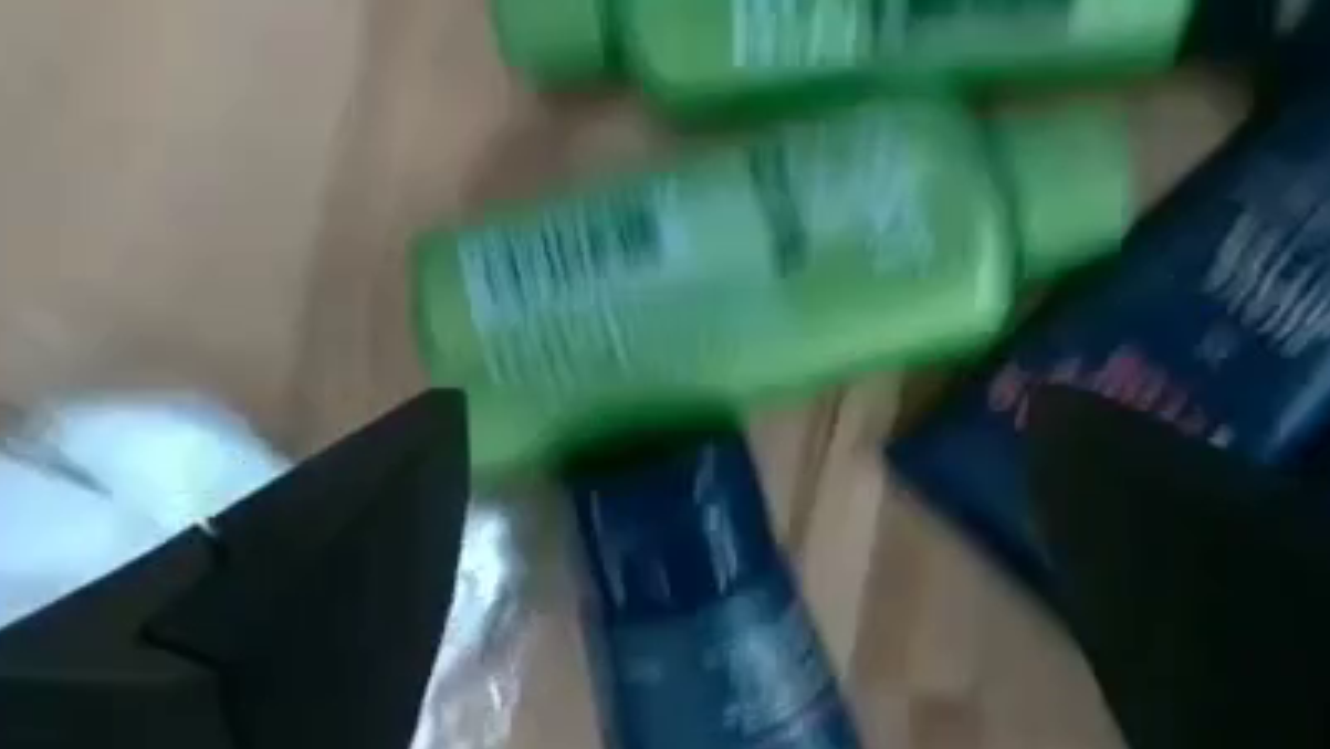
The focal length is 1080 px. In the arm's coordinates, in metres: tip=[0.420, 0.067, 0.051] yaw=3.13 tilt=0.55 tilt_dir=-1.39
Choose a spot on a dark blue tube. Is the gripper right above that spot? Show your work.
Dark blue tube: at (711, 634)
Going straight down, the gripper lands at: (774, 427)
Error right in the picture ~ -0.009 m
Error up in the picture ~ -0.027 m
Picture right, in the arm's axes = (cos(yaw), sin(yaw)) = (cos(3.13), sin(3.13)) = (-1.000, 0.012)
Picture up, in the arm's axes = (-sin(yaw), cos(yaw)) = (-0.012, -1.000)
Move = error right * picture right + error up * picture up = -0.009 * (-1.000, 0.012) + (-0.027) * (-0.012, -1.000) = (0.009, 0.027) m
Goal = tip + move = (0.420, 0.067) + (0.009, 0.027) = (0.429, 0.094) m
Length of the move = sqrt(0.009**2 + 0.027**2) = 0.028 m
Lined up (within 0.02 m)? 0.028 >= 0.02, so no
